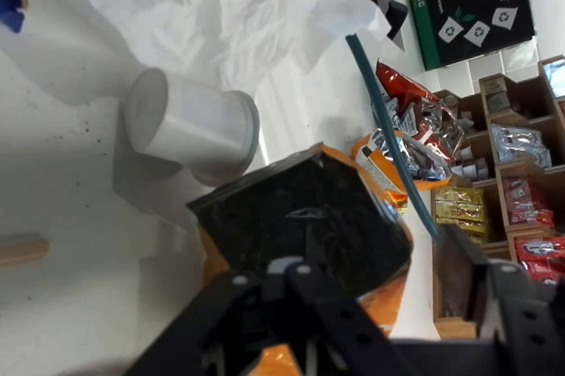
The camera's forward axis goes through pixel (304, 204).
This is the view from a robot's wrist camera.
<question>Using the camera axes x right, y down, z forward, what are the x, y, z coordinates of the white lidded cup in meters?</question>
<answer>(-0.047, -0.034, 0.170)</answer>
